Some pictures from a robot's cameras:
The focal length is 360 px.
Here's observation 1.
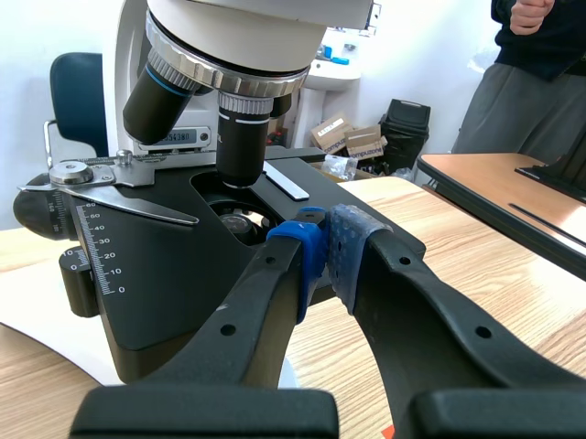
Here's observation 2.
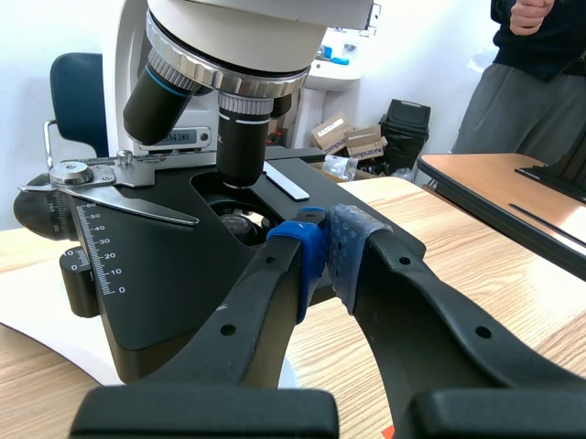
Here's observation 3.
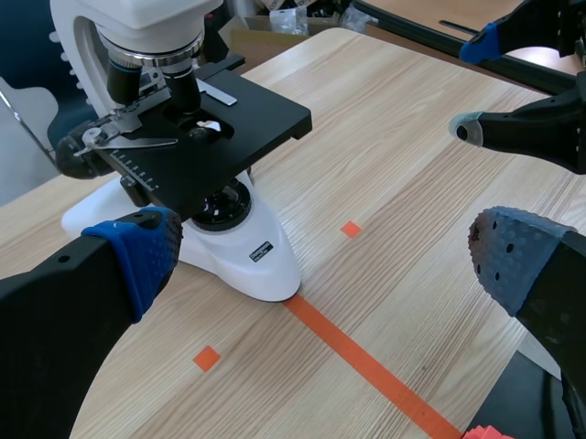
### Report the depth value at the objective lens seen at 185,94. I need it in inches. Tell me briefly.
About 10.3 in from the camera.

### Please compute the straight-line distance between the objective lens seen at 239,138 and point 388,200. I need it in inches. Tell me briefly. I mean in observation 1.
Close to 20.1 in.

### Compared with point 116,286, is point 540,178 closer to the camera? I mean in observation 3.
Nope

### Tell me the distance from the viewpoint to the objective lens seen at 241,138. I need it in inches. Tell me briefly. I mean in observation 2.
The depth is 6.0 in.

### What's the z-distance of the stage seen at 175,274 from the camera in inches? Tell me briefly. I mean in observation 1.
About 5.0 in.

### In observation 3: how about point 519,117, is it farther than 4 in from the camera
Yep

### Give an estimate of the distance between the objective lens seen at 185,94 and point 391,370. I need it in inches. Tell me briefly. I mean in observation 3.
Somewhere around 11.5 in.

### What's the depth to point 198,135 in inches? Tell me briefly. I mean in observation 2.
Depth: 9.5 in.

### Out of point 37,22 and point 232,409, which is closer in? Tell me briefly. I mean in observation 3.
Point 232,409, by the look of it.

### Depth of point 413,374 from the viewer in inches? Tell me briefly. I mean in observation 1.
I'd say 3.3 in.

